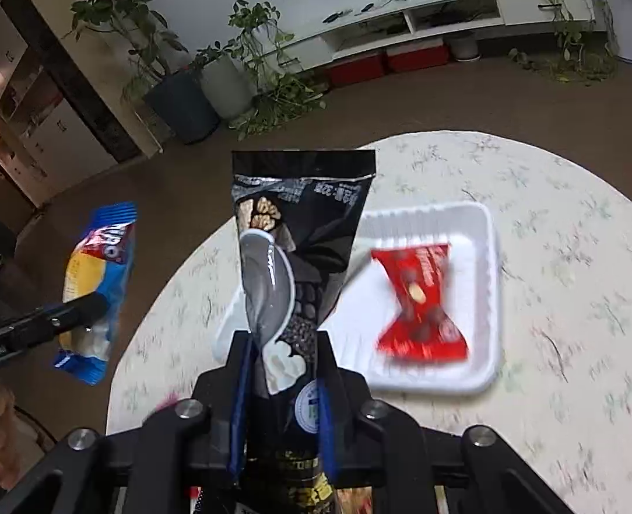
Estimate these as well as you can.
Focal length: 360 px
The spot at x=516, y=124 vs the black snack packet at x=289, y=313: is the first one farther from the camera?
Yes
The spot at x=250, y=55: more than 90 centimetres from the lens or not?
Yes
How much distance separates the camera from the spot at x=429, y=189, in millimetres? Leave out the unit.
432
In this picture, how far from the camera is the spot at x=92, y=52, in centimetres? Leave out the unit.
224.9
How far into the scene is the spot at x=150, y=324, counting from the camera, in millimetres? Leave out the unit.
480
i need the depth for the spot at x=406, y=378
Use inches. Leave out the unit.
10.3
